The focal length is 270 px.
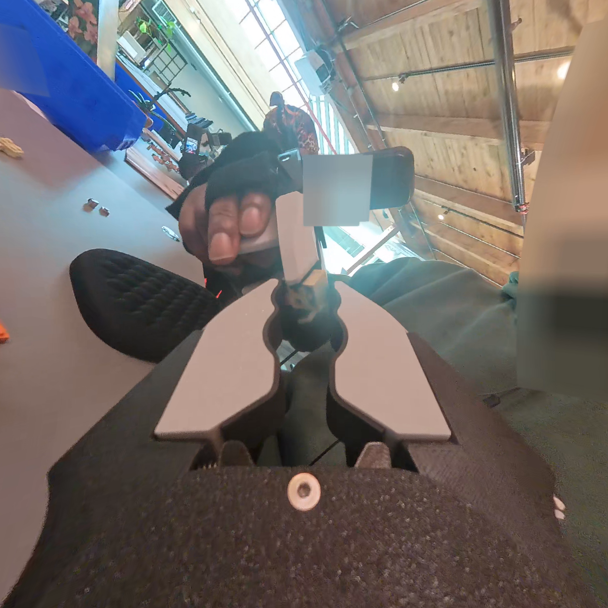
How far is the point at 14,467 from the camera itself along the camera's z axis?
0.394ft

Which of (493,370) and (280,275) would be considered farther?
(493,370)

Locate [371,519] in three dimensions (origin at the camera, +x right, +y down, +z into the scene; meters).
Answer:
(0.011, 0.036, 0.046)

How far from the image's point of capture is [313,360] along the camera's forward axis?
31.0cm

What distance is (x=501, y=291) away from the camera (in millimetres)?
323

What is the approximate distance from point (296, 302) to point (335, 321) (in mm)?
36

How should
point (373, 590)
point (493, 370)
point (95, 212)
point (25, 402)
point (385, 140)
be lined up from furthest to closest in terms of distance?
1. point (385, 140)
2. point (95, 212)
3. point (493, 370)
4. point (25, 402)
5. point (373, 590)

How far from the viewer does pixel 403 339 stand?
90mm

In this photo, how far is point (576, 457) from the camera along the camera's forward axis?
0.176 metres

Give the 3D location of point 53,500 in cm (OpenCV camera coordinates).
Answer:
(-4.6, 3.6, 5.1)

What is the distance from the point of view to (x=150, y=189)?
0.605m

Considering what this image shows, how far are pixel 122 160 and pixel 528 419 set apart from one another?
0.795 metres

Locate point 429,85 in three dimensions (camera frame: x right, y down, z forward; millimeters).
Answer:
(1595, -2781, 3438)

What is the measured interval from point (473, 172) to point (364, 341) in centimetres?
479.4

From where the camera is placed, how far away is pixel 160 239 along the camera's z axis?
0.423 metres

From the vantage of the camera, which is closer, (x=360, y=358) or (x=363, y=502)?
(x=363, y=502)

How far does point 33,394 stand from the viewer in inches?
5.71

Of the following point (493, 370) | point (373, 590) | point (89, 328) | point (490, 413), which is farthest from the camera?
point (493, 370)

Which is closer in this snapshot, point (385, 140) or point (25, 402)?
point (25, 402)

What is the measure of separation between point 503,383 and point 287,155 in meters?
0.243

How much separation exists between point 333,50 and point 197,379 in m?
5.483

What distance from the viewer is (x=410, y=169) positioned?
0.210 meters

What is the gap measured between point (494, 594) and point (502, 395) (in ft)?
0.740
